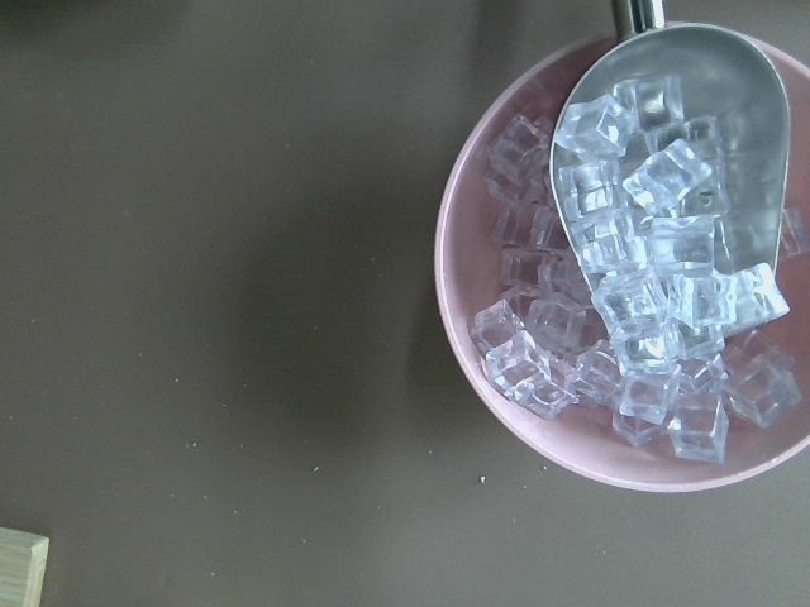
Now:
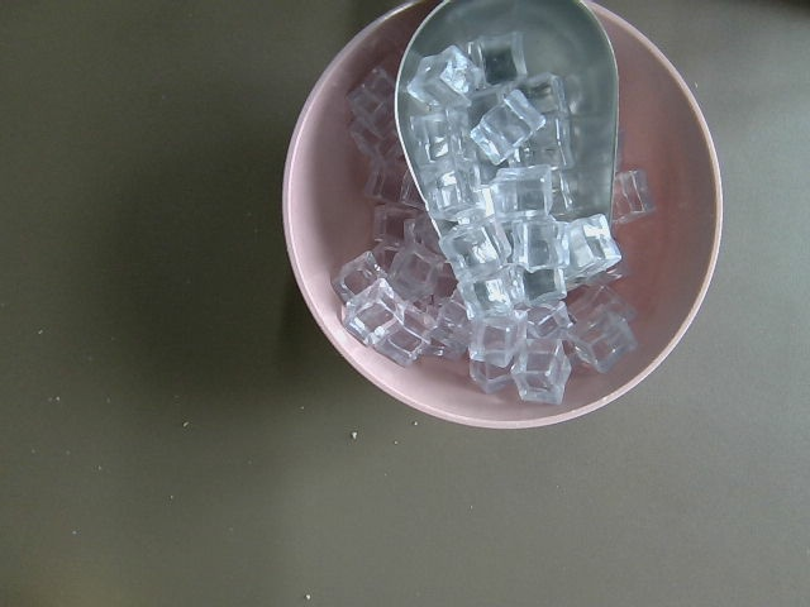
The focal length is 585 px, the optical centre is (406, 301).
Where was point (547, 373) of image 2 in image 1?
[711, 434]
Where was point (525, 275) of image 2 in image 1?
[681, 327]
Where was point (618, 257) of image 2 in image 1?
[785, 310]
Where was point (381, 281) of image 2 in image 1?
[524, 333]
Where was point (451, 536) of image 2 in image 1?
[583, 583]
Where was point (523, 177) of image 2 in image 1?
[683, 231]
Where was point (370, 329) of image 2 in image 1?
[511, 382]
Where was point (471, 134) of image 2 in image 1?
[623, 183]
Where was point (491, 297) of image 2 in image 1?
[648, 354]
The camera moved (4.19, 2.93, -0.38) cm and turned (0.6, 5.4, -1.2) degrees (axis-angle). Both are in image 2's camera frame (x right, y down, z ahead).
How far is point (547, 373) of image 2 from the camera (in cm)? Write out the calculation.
In image 1: (711, 434)
Lens distortion: small
Without the rotation = (711, 434) rotated by (-0.6, -5.4, 1.2) degrees = (642, 440)
Parallax in x = 642 − 547 = 95 px
Pixels from centre = 642 − 406 = 236 px
Depth = (focal length × move right − pixels from centre × move ahead) ÷ parallax = (585 × 4.19 − 236 × (-0.38)) ÷ 95 = (2451.15 − (-89.68)) ÷ 95 = 2540.83 ÷ 95 = 26.7 cm
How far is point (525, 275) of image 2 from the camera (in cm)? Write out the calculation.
In image 1: (681, 327)
Lens distortion: small
Without the rotation = (681, 327) rotated by (-0.6, -5.4, 1.2) degrees = (616, 337)
Parallax in x = 616 − 525 = 91 px
Pixels from centre = 616 − 406 = 210 px
Depth = (focal length × move right − pixels from centre × move ahead) ÷ parallax = (585 × 4.19 − 210 × (-0.38)) ÷ 91 = (2451.15 − (-79.8)) ÷ 91 = 2530.95 ÷ 91 = 27.8 cm
